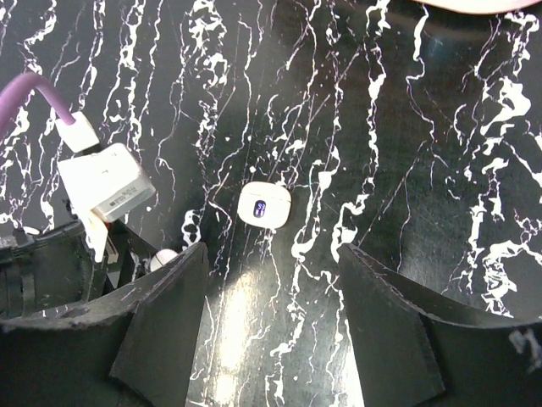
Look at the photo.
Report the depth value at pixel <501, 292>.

11.4 inches.

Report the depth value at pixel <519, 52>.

12.2 inches.

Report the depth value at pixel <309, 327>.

12.9 inches.

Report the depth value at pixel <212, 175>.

14.9 inches.

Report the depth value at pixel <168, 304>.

3.8 inches.

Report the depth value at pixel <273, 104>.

14.5 inches.

